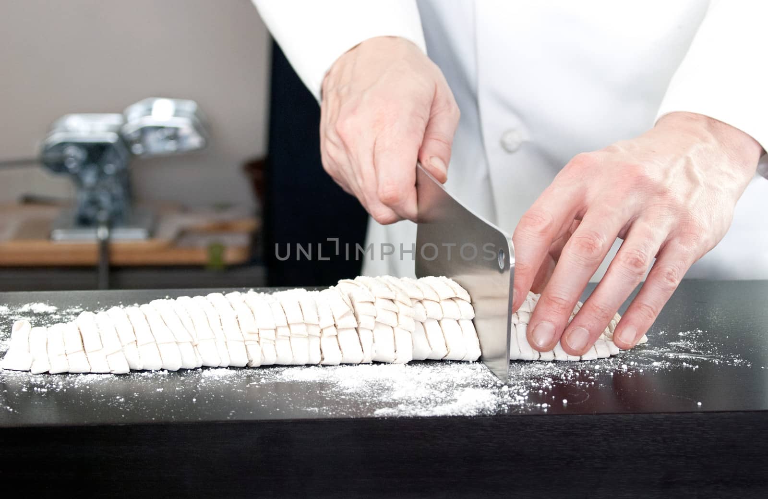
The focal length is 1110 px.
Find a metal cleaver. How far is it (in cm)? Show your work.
Pixel: (468, 263)
Edges: (420, 164), (506, 382)
Size in the image = √((506 - 420)² + (382 - 164)²) = 234 px
Actual size ≈ 15.0 cm
Distance from the camera = focal length × actual size / size in the image = 1110 × 15.0 / 234 = 71.2 cm
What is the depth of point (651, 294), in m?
0.696
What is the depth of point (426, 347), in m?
0.702
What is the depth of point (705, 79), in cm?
77.4
